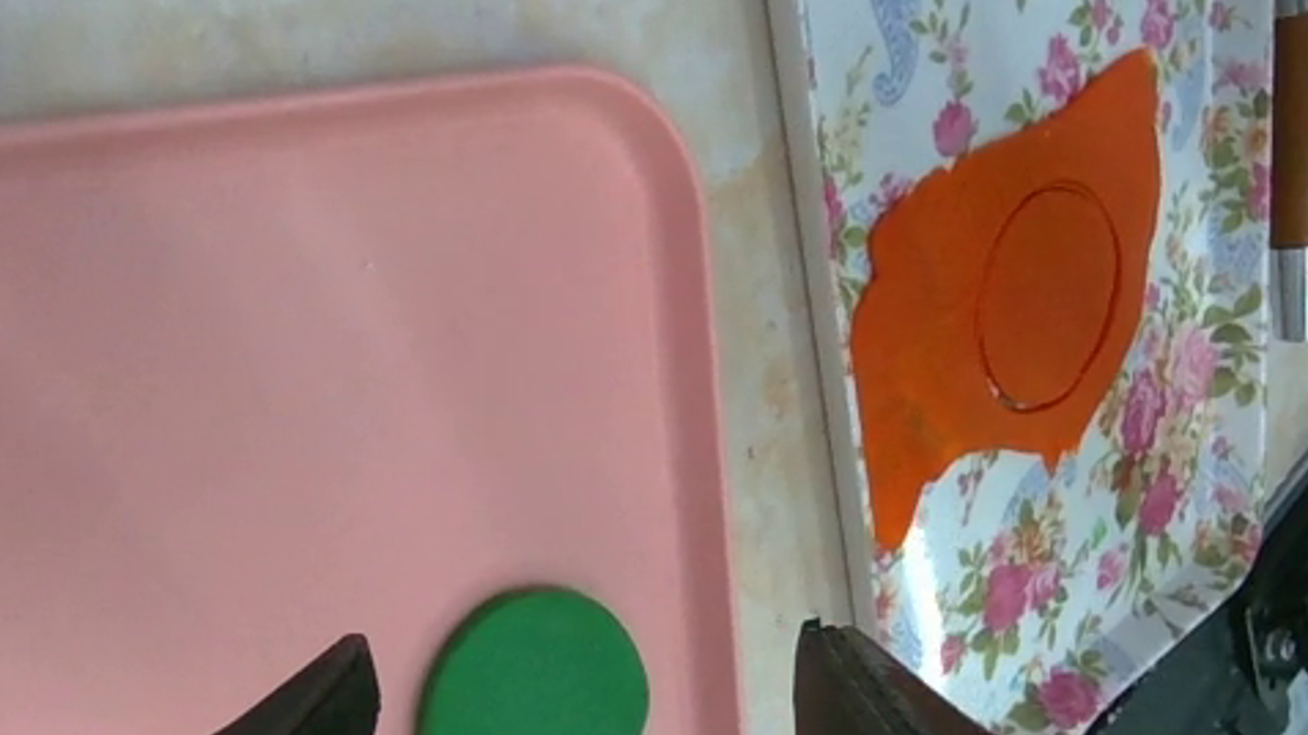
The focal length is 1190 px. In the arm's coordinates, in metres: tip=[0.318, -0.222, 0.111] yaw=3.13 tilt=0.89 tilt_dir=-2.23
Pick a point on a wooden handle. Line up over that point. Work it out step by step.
Wooden handle: at (1306, 39)
Going straight down, the gripper lands at: (303, 526)
Gap right in the picture ≈ 0.347 m
Gap up in the picture ≈ 0.124 m
Picture right, in the arm's axes = (cos(yaw), sin(yaw)) = (cos(3.13), sin(3.13)) = (-1.000, 0.012)
Picture up, in the arm's axes = (-sin(yaw), cos(yaw)) = (-0.012, -1.000)
Move = gap right × picture right + gap up × picture up = 0.347 × (-1.000, 0.012) + 0.124 × (-0.012, -1.000) = (-0.348, -0.120) m
Goal = tip + move = (0.318, -0.222) + (-0.348, -0.120) = (-0.030, -0.342) m
Length of the move = √((-0.348)² + (-0.120)²) = 0.368 m
Lined up before the move (within 0.02 m)? 0.368 ≥ 0.02, so no
